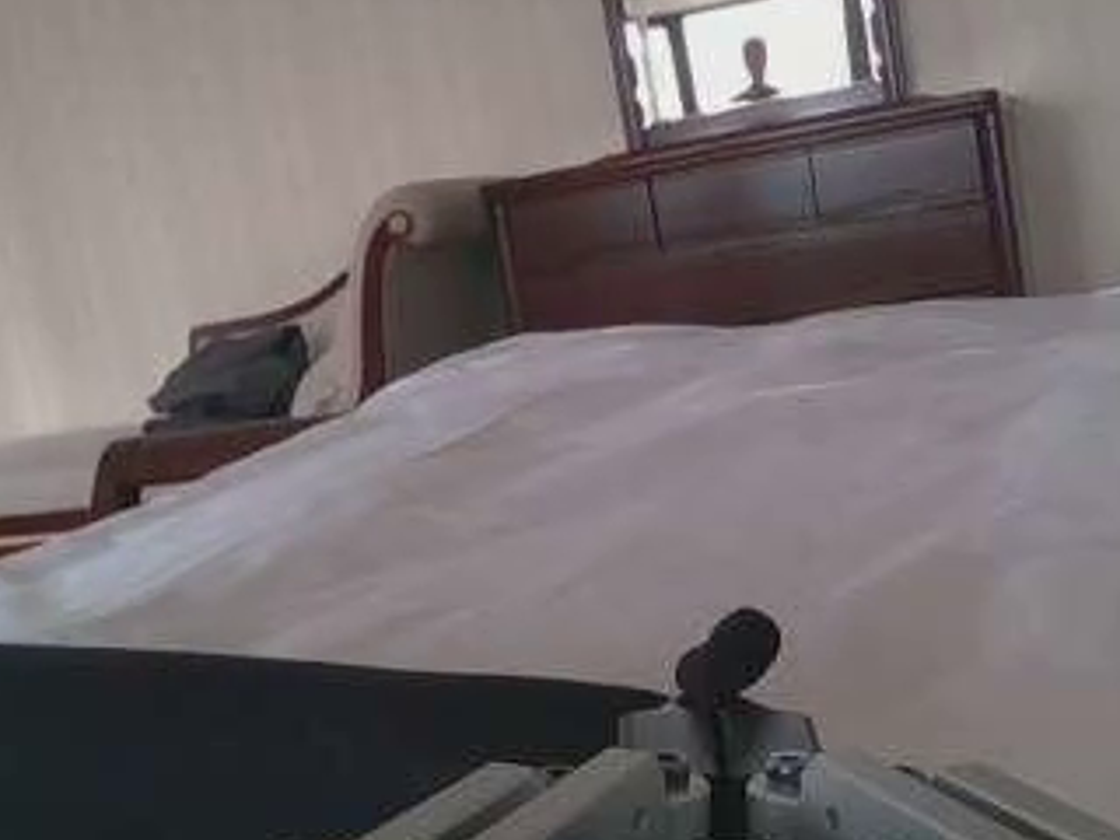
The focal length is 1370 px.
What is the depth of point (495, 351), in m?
1.510
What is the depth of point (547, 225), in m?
3.135
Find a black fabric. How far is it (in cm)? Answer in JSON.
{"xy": [243, 376], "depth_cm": 337.3}
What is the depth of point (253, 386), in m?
3.376
